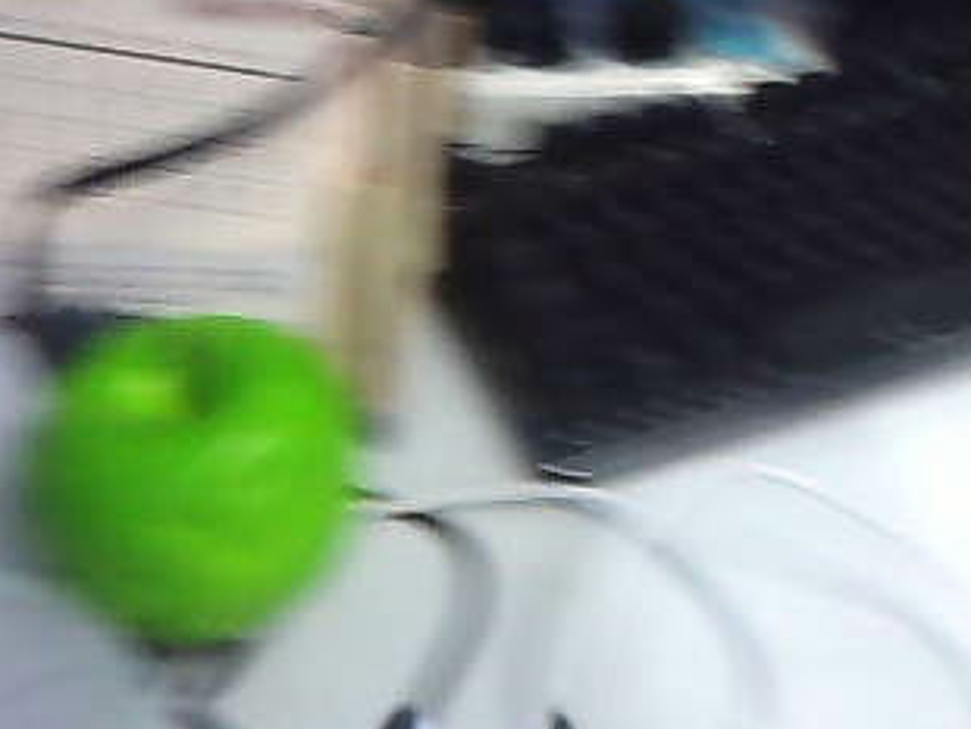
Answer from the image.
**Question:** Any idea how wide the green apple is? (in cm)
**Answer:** 7.6 cm.

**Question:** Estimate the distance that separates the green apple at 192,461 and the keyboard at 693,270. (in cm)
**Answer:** 18.2 cm.

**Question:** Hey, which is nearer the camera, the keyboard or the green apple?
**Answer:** The green apple.

